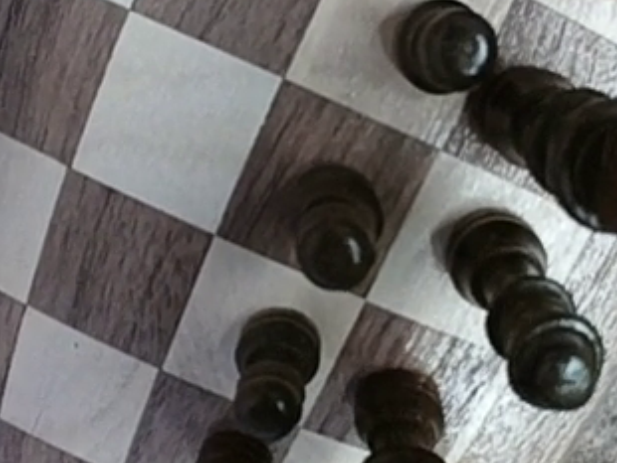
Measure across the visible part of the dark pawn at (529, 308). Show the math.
Real size: about 1.2 cm
Edges: (488, 332), (565, 289)
Size in pixels = sqrt((565 - 488)^2 + (332 - 289)^2) = 88 px
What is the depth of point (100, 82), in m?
0.11
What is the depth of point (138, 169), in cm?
11.5
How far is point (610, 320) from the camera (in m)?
0.13
